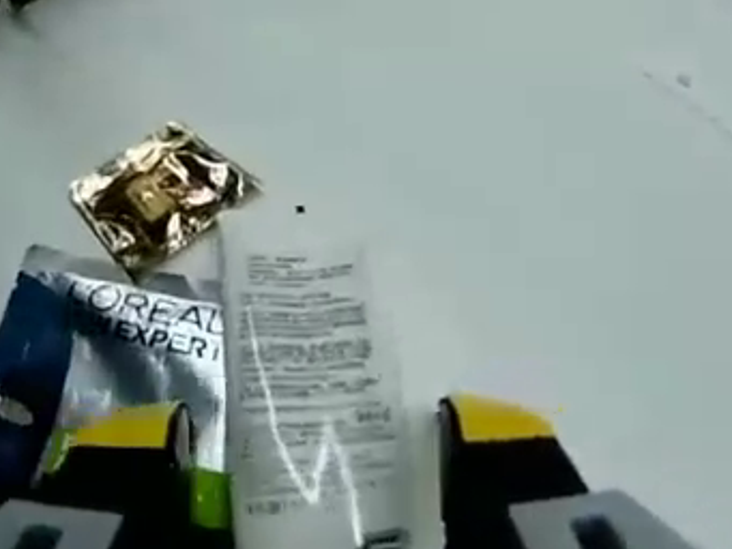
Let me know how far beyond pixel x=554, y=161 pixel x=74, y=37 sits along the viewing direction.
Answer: How much farther pixel x=74, y=37 is than pixel x=554, y=161 from the camera: 42mm.
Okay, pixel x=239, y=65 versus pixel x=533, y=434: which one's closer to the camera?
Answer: In the depth comparison of pixel x=239, y=65 and pixel x=533, y=434, the closer one is pixel x=533, y=434.
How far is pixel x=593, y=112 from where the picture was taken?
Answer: Pixel x=593, y=112 lies at roughly 219mm from the camera.
